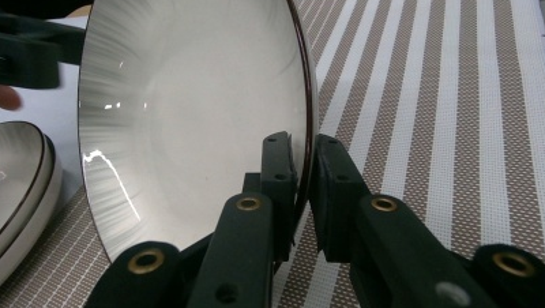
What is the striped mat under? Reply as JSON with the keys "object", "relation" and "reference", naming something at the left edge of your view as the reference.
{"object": "striped mat", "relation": "under", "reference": "stacked dishes"}
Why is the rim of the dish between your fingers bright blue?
The rim isn't bright blue; it's dark brown.
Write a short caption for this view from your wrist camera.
Dish held in a dark gripper
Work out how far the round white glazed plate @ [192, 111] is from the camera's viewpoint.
16.7 cm, roughly.
